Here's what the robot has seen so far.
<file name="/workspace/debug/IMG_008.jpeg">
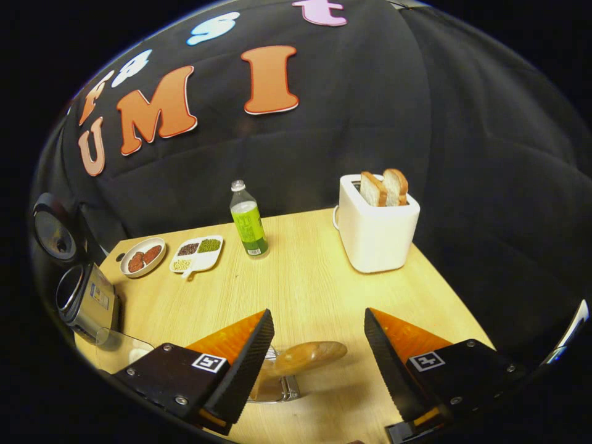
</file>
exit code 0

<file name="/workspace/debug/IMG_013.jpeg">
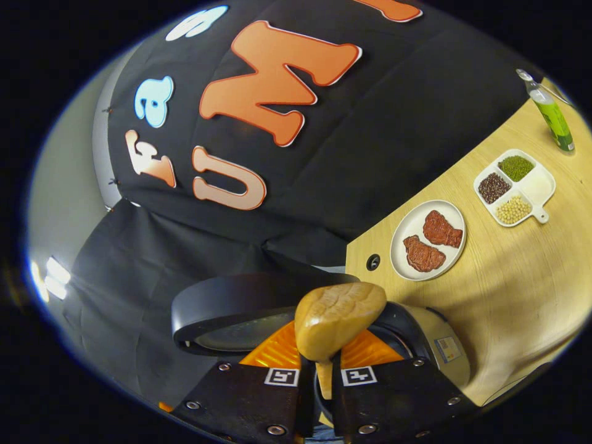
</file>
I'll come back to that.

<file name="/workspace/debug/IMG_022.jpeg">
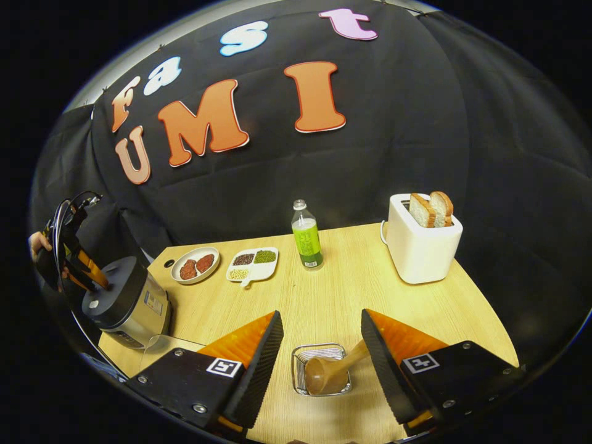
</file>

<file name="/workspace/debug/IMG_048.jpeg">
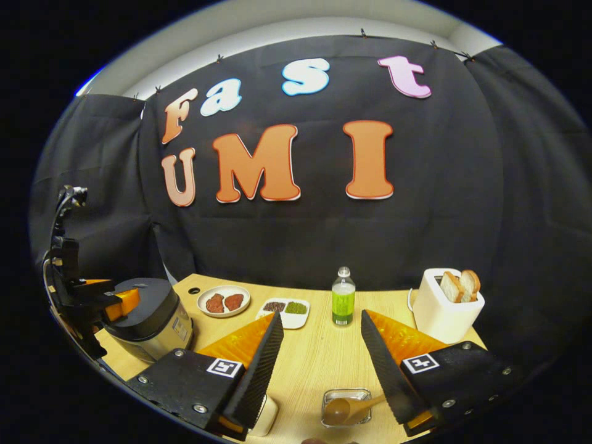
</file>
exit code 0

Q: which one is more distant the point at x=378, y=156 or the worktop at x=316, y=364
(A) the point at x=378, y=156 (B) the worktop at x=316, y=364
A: A
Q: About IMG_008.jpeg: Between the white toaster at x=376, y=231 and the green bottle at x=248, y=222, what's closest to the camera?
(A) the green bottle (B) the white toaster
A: B
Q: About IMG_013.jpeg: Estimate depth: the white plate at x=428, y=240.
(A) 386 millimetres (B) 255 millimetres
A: A
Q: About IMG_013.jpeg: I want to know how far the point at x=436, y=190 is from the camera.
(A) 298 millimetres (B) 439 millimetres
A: B
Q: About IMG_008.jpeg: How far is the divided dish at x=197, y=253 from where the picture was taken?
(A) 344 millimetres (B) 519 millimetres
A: B
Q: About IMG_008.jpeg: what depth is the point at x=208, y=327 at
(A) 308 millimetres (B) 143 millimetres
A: A
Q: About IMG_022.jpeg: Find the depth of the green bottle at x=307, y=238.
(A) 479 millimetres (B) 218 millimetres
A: A
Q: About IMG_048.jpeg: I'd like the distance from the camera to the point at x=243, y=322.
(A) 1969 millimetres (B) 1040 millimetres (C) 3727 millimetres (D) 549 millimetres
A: D
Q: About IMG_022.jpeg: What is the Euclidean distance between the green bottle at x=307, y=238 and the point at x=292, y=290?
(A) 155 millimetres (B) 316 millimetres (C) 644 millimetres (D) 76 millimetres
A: A
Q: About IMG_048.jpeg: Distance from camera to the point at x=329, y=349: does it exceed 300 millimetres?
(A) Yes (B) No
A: A
